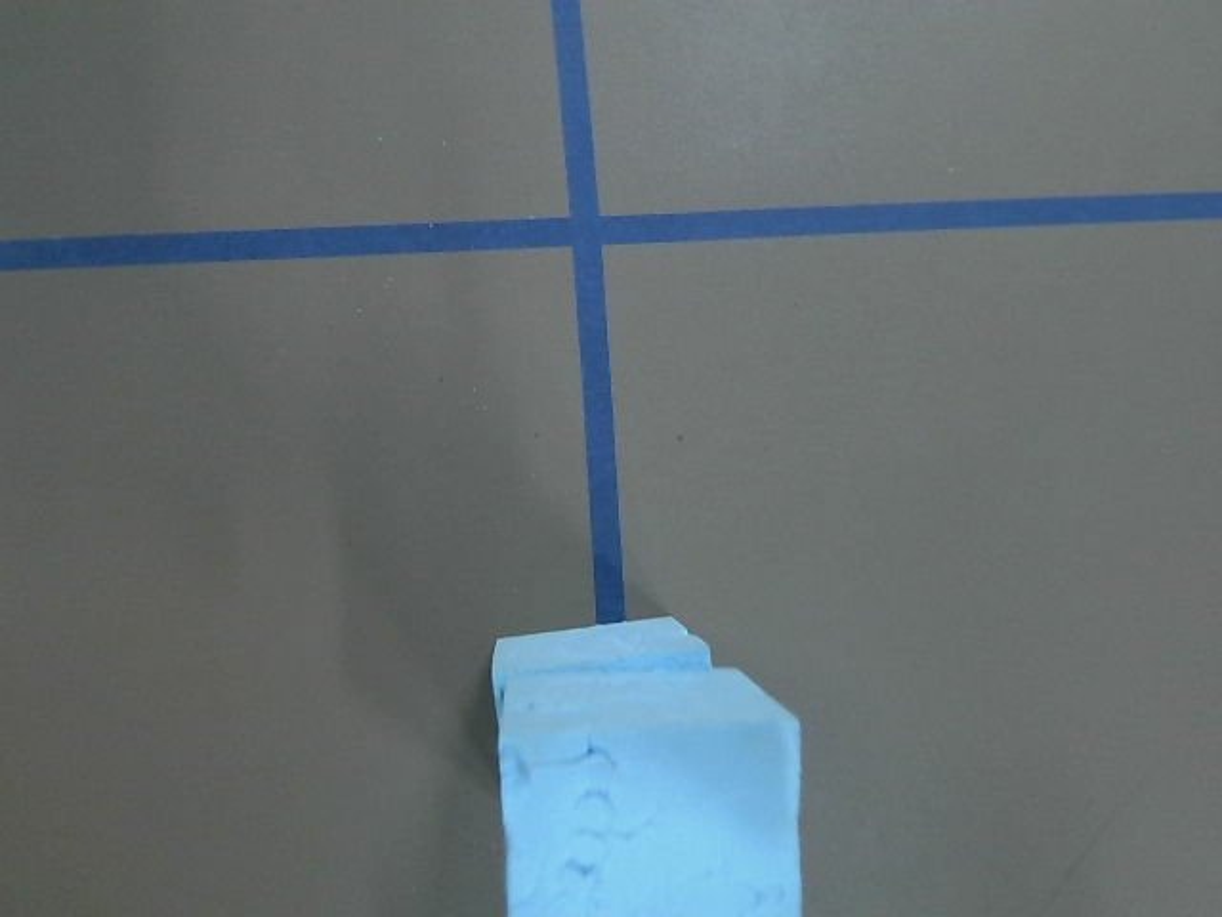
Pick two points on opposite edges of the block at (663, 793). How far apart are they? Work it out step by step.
Real size ≈ 6.0 cm
Edge pixels: (503, 795), (799, 792)
Size in pixels = sqrt((799 - 503)^2 + (795 - 792)^2) = 296 px
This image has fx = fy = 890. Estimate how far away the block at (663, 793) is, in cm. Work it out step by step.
Depth = focal length * real size / size in pixels = 890 * 6.0 / 296 = 18.0 cm
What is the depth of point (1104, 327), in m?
0.316
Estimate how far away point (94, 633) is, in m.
0.280
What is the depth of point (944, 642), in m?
0.306
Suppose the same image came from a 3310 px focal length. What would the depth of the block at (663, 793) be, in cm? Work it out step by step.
Depth = focal length * real size / size in pixels = 3310 * 6.0 / 296 = 67.1 cm
